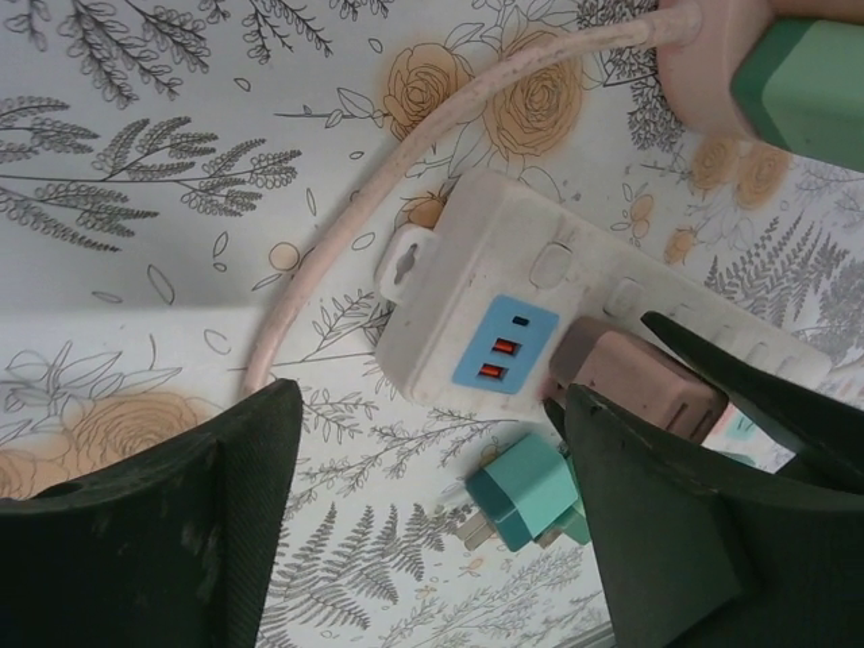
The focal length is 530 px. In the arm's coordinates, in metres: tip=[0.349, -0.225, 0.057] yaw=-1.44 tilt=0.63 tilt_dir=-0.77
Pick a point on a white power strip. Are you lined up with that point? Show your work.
White power strip: at (505, 250)
Going straight down, the gripper lands at: (364, 323)
Gap right in the picture ≈ 0.034 m
Gap up in the picture ≈ 0.031 m
Picture right, in the arm's axes = (cos(yaw), sin(yaw)) = (cos(-1.44), sin(-1.44)) = (0.130, -0.991)
Picture up, in the arm's axes = (-sin(yaw), cos(yaw)) = (0.991, 0.130)
Move = gap right × picture right + gap up × picture up = 0.034 × (0.130, -0.991) + 0.031 × (0.991, 0.130) = (0.035, -0.030) m
New position = tip + move = (0.349, -0.225) + (0.035, -0.030) = (0.384, -0.255) m
Distance to move = √(0.035² + (-0.030)²) = 0.046 m
Lined up (within 0.02 m)? 0.046 ≥ 0.02, so no
